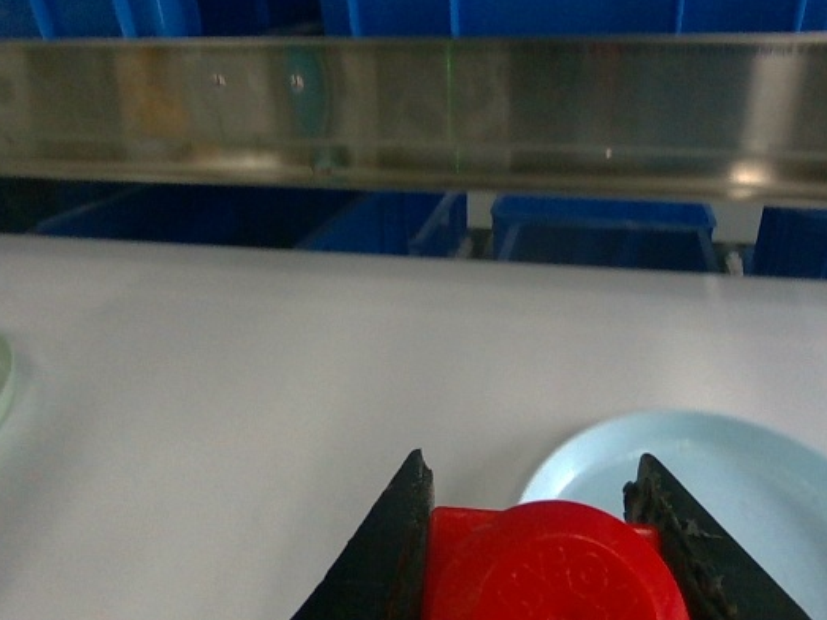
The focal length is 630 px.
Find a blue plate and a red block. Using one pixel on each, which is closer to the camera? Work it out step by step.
Blue plate: at (808, 554), depth: about 29.4 cm
Red block: at (555, 608), depth: about 6.6 cm
Compare the depths: 6.6 < 29.4
Answer: red block
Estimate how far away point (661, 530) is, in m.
0.079
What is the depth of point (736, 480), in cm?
32.8
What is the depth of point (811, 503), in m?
0.312
